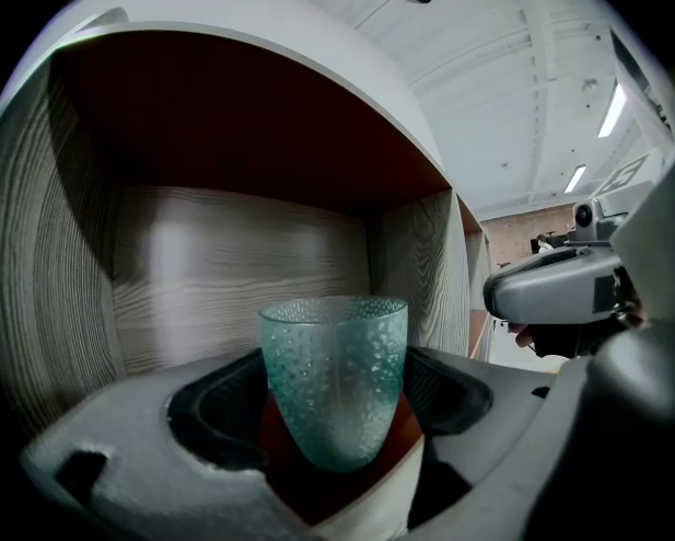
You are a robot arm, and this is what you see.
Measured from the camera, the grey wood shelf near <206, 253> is 4.8in away.
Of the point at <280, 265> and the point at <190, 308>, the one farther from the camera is the point at <280, 265>.
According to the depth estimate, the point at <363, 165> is 4.7in from the camera.
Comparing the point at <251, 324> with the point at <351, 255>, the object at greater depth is the point at <351, 255>.
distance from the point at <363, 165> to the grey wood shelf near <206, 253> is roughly 6.0in
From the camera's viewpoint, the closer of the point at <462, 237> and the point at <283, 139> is the point at <283, 139>.
